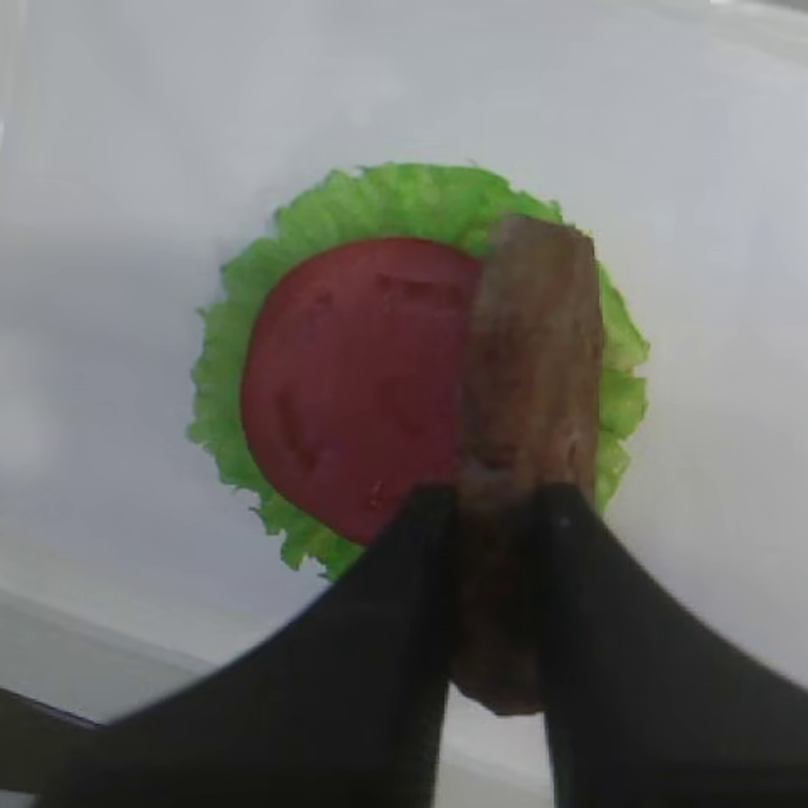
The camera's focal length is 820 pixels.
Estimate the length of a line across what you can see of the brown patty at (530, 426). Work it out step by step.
Physical size ≈ 7.8 cm
Edge pixels: (512, 715), (543, 221)
Size in pixels = √((543 − 512)² + (715 − 221)²) = 495 px
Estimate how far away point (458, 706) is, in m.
0.253
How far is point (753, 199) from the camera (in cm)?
21.4
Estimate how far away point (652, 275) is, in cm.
22.1
